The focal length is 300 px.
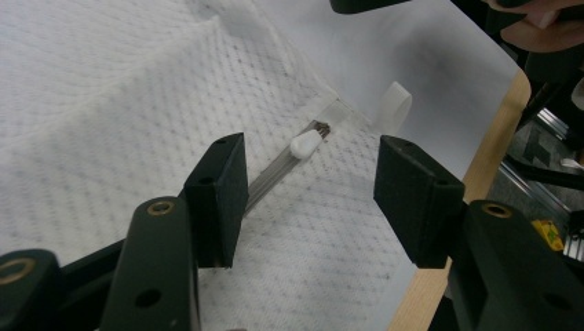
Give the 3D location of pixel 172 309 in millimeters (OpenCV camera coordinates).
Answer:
(-19, 23, 48)

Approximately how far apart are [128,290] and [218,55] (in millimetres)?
138

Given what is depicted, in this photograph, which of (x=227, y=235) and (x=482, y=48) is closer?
(x=227, y=235)

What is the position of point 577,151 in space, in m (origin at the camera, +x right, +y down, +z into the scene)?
(1.313, -0.068, 1.365)

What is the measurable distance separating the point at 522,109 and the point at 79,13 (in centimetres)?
34.0

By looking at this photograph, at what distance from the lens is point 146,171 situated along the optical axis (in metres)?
0.134

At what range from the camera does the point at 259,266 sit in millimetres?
137

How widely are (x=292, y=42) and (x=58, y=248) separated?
156 millimetres

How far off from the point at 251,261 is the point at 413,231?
7.8 centimetres

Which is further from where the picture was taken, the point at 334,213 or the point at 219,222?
the point at 334,213

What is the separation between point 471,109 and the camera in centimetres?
22.7

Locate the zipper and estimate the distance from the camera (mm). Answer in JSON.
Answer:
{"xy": [276, 173], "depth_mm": 153}

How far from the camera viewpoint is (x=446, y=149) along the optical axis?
0.669ft

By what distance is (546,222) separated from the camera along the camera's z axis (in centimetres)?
110.4

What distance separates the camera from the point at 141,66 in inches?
5.69

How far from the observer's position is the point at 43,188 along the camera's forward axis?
11.9 cm

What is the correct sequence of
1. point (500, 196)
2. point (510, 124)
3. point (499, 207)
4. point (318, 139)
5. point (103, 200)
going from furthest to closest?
point (500, 196) → point (510, 124) → point (318, 139) → point (103, 200) → point (499, 207)

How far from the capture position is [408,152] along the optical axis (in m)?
0.093
